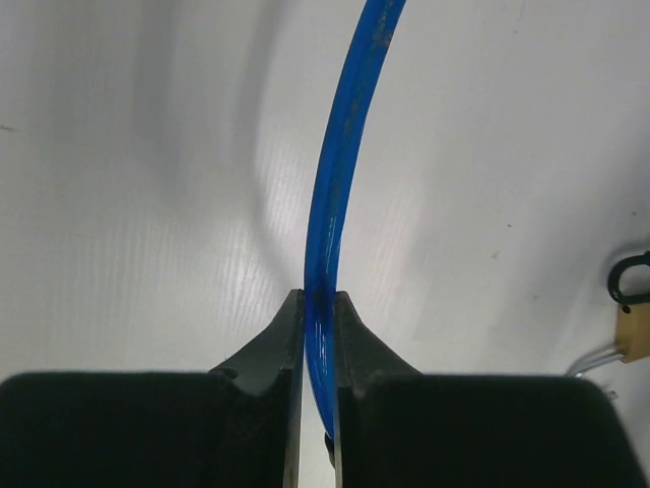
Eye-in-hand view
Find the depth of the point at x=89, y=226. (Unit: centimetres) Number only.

21.0

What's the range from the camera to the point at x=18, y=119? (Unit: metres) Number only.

0.187

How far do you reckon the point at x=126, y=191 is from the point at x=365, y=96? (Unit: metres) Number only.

0.150

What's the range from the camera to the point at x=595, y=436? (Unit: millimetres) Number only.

31

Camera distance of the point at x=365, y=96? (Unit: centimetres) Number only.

12.1

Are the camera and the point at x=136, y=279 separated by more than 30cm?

nope

